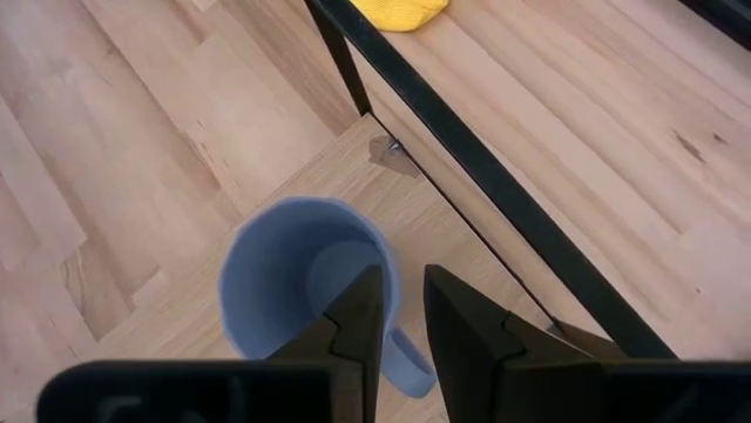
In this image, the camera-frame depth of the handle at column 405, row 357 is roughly 0.177 m.
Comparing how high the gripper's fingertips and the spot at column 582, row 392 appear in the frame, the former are higher.
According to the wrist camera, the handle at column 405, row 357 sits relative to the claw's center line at 0.069 m down.
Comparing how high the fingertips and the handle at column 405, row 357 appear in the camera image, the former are higher.
